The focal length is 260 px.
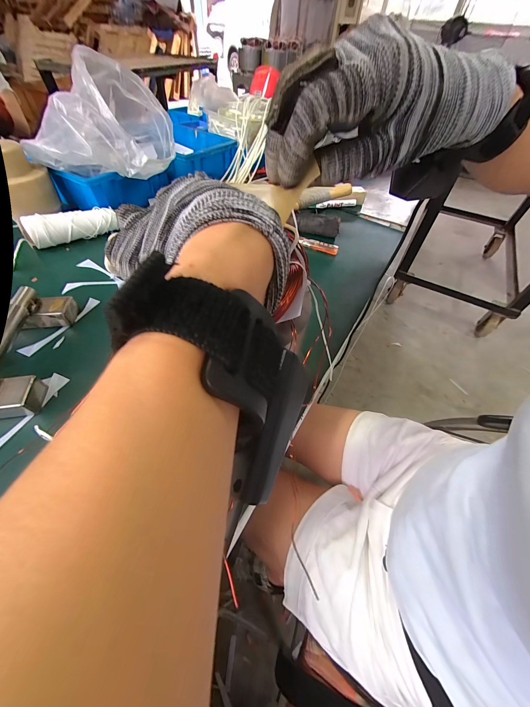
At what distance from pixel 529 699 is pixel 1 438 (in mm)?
482

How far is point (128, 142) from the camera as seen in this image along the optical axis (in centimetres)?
43.4

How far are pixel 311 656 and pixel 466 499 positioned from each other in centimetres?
30.8

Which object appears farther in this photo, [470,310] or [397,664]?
[470,310]

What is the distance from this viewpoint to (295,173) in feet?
0.516

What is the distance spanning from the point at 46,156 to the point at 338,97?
22.36 inches

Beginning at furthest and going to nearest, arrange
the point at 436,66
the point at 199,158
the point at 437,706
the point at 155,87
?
the point at 155,87 > the point at 199,158 > the point at 437,706 > the point at 436,66

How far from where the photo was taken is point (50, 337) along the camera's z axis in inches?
13.91

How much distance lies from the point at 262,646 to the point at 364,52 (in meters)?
1.078

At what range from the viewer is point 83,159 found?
0.442 metres

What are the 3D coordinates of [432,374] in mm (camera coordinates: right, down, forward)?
(792, 102, 1217)

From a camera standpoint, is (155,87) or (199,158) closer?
(199,158)

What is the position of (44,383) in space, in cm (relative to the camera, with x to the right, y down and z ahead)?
(-26.6, 3.6, 31.0)

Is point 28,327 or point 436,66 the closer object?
point 436,66

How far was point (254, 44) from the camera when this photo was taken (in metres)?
1.353

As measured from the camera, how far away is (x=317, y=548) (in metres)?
0.363

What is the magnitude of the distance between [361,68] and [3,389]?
40.6 cm

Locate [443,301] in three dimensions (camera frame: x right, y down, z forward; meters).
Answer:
(1.008, -0.295, 1.451)

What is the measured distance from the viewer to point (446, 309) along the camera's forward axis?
145.7cm

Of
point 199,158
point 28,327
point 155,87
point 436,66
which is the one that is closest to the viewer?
point 436,66

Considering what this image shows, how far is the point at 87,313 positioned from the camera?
38.3cm

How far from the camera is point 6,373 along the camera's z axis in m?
0.317

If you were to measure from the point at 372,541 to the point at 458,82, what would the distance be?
0.454 m
